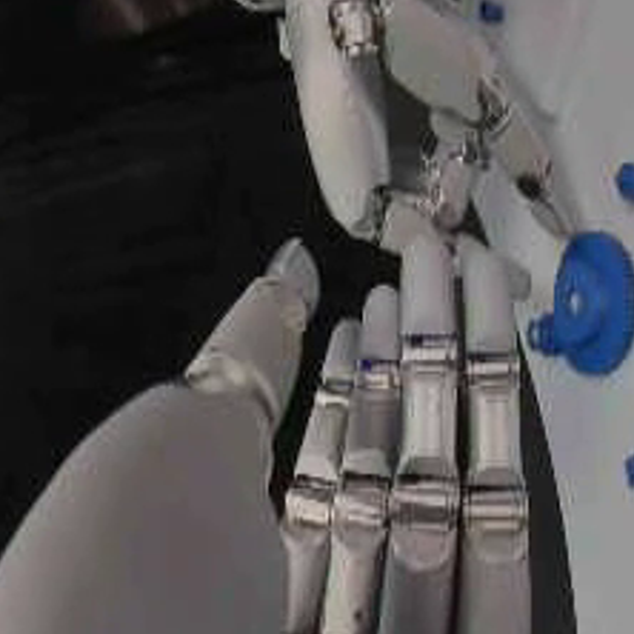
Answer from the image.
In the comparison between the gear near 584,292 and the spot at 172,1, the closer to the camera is the gear near 584,292.
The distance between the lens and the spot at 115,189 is 40in.
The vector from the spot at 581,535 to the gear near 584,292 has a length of 4in.
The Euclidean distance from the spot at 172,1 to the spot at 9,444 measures 43in.
